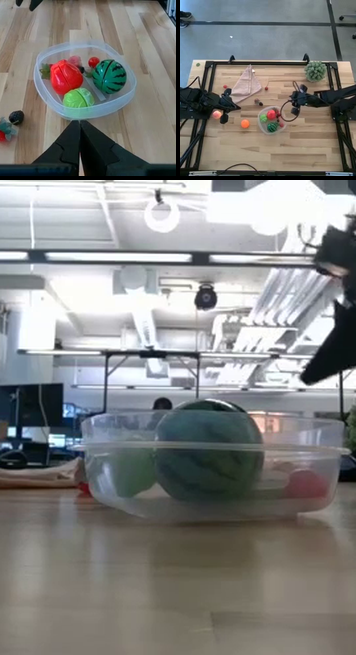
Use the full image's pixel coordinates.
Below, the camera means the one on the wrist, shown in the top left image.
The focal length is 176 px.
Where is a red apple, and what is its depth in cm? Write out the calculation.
Position in the image: (66, 76)
Edge pixels: (51, 83), (78, 69)
Apparent size = √((78 - 51)² + (83 - 69)²) = 30 px
Real size ≈ 5.4 cm
Distance from the camera = focal length · real size / apparent size = 176 · 5.4 / 30 = 31.7 cm
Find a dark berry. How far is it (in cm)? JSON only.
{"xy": [17, 116], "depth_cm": 29.1}
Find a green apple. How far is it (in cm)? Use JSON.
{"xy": [78, 98], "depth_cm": 28.2}
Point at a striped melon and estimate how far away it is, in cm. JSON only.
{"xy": [109, 76], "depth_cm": 29.7}
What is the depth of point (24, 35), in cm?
46.4
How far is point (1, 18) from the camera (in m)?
0.515
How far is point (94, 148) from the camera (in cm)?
7.0
